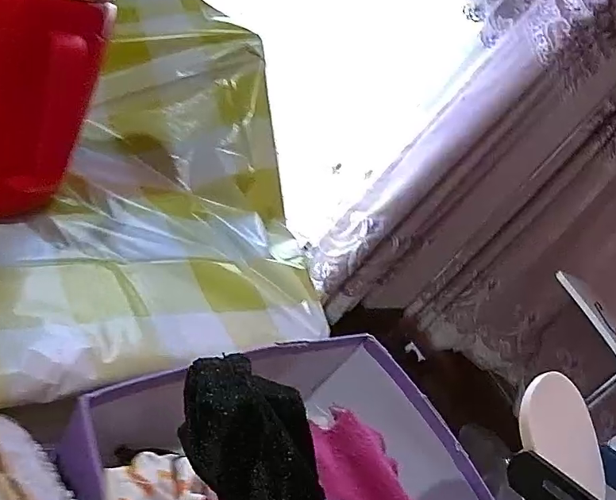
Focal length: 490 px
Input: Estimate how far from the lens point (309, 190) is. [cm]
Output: 143.8 cm
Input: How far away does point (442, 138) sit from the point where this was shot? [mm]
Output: 1189 mm
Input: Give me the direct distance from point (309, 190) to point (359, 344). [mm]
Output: 1021 mm
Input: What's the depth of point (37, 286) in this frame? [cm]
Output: 28.1 cm
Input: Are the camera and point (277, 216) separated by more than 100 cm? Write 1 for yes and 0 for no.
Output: 0
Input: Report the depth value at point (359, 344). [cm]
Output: 45.3 cm
